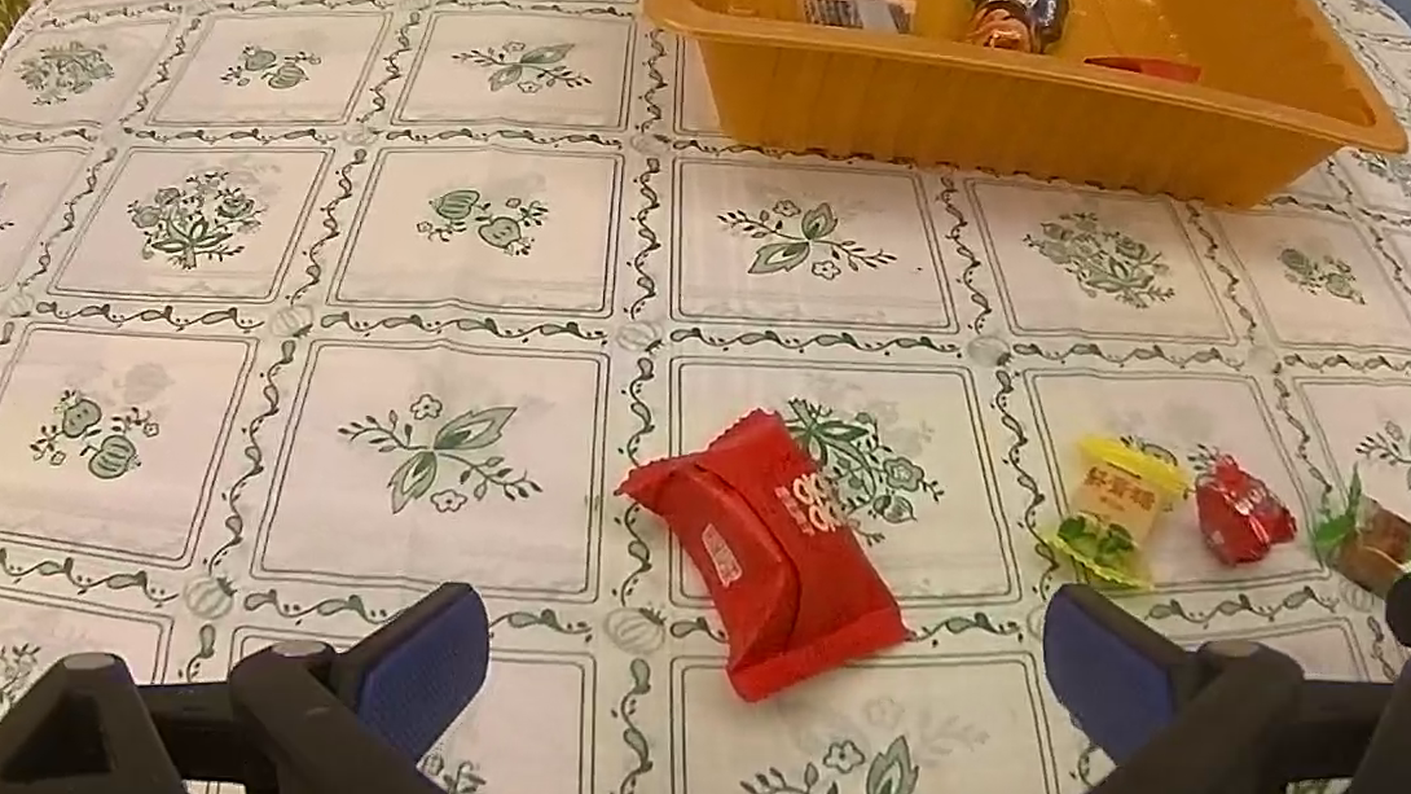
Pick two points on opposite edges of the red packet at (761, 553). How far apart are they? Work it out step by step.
Real size ≈ 5.4 cm
Endpoints: (704, 451), (826, 668)
Size in pixels = √((826 - 704)² + (668 - 451)²) = 249 px
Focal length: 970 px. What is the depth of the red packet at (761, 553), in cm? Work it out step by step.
Depth = focal length · real size / size in pixels = 970 · 5.4 / 249 = 21.0 cm
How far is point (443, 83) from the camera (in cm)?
32.5
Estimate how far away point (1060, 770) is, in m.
0.194
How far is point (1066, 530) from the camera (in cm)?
22.7
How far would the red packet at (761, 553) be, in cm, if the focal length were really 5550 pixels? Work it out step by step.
Depth = focal length · real size / size in pixels = 5550 · 5.4 / 249 = 120.4 cm
